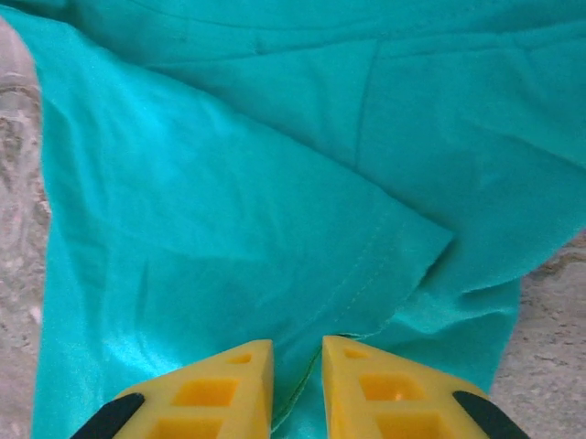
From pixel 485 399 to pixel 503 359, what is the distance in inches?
1.82

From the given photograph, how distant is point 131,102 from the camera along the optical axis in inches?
6.13

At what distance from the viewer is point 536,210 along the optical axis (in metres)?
0.090

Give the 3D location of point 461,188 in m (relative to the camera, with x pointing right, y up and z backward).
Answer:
(0.046, 0.009, -0.099)

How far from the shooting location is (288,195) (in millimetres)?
123

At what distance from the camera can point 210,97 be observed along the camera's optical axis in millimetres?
136

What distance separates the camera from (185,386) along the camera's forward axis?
0.069 meters

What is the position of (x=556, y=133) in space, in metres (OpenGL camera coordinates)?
(0.064, 0.021, -0.087)

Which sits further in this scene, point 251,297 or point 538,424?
point 251,297

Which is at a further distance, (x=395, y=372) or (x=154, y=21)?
(x=154, y=21)

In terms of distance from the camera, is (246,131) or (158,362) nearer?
(246,131)

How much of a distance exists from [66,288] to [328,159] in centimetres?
16.3

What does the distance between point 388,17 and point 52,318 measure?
0.223 meters

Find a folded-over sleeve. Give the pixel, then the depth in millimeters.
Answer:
(229,211), 136 millimeters

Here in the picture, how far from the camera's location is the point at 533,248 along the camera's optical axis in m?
0.091

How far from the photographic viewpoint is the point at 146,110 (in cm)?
15.0

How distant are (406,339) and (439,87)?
7.4cm

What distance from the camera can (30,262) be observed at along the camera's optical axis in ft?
0.781
